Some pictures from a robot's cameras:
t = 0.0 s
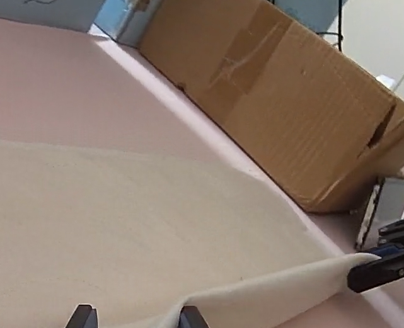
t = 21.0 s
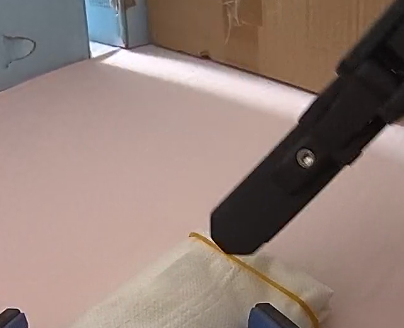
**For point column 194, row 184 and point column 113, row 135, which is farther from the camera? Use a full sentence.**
Of point column 194, row 184 and point column 113, row 135, the one farther from the camera is point column 113, row 135.

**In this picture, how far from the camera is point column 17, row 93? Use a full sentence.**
Relative to the camera, point column 17, row 93 sits at a depth of 40.4cm.

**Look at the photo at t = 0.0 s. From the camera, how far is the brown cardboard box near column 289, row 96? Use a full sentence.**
Looking through the camera, the brown cardboard box near column 289, row 96 is about 44.4cm away.

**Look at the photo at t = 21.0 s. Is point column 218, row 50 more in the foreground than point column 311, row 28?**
No

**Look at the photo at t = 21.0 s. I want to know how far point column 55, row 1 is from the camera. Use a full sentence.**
The distance between the camera and point column 55, row 1 comes out to 43.1cm.

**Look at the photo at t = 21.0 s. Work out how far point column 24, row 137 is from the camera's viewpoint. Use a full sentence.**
Point column 24, row 137 sits 32.0cm from the camera.

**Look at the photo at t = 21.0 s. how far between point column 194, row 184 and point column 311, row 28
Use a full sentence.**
Between point column 194, row 184 and point column 311, row 28, the distance is 18.0cm.

